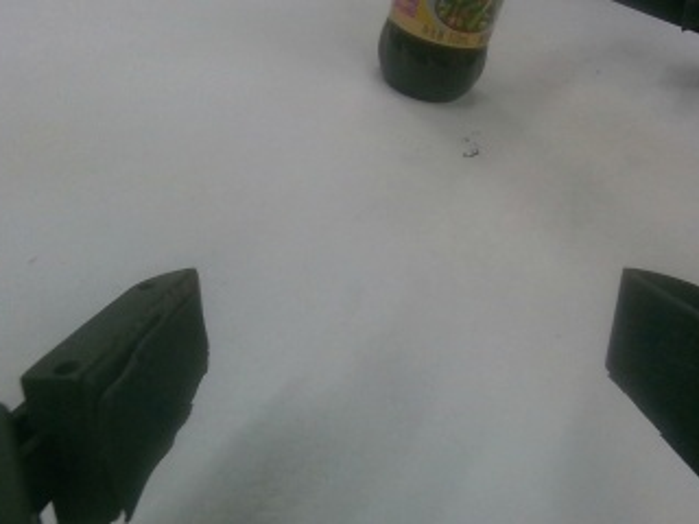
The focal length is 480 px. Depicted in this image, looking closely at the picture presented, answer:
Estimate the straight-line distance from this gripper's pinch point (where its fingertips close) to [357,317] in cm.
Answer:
5.6

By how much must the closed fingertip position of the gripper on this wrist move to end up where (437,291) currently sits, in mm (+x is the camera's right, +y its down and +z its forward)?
(22, 4, 69)

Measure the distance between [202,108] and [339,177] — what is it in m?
0.082

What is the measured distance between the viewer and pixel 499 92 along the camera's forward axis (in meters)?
0.313

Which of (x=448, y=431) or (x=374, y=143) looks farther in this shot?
(x=374, y=143)

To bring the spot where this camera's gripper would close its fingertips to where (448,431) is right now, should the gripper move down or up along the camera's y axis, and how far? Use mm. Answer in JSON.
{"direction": "down", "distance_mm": 44}

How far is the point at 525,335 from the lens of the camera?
175 millimetres

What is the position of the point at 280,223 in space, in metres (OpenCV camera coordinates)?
(-0.028, -0.015, 0.193)

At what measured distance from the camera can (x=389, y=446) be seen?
0.451 ft

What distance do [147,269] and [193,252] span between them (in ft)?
0.056

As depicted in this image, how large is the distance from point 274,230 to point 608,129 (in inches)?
9.51

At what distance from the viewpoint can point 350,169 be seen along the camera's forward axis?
0.226 meters

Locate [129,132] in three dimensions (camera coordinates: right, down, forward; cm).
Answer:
(-9.9, -5.9, 21.6)

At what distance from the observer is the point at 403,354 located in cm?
16.0

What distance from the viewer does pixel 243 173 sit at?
0.690 ft

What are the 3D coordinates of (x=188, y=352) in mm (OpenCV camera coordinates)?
(-29, 16, 85)

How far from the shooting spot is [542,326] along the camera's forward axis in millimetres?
179

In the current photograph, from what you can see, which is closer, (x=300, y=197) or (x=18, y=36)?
(x=300, y=197)

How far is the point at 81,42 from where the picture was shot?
26.4cm

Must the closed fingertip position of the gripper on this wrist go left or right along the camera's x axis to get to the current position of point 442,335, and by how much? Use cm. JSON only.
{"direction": "right", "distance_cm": 2.1}

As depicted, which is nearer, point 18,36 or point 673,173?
point 18,36

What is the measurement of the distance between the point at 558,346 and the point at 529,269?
38 mm

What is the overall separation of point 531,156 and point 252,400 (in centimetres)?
20.7

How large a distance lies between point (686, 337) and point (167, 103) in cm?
23.7

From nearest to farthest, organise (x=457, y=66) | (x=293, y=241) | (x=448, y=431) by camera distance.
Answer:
(x=448, y=431), (x=293, y=241), (x=457, y=66)

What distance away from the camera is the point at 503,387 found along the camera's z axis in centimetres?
15.8

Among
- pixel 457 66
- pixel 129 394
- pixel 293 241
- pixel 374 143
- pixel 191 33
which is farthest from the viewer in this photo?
pixel 191 33
